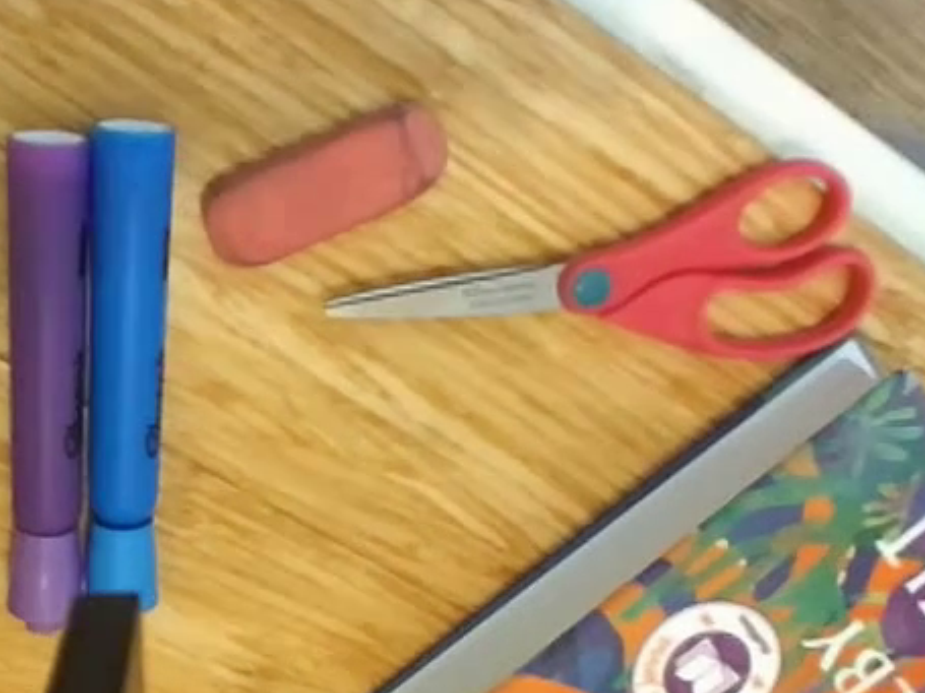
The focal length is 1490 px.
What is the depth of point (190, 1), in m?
0.328
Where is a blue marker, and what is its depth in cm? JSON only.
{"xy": [131, 143], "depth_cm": 31.6}
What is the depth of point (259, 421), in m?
0.365
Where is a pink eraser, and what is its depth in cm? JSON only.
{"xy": [328, 183], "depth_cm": 33.2}
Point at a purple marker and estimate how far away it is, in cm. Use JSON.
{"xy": [49, 153], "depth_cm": 31.7}
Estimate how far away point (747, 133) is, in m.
0.354
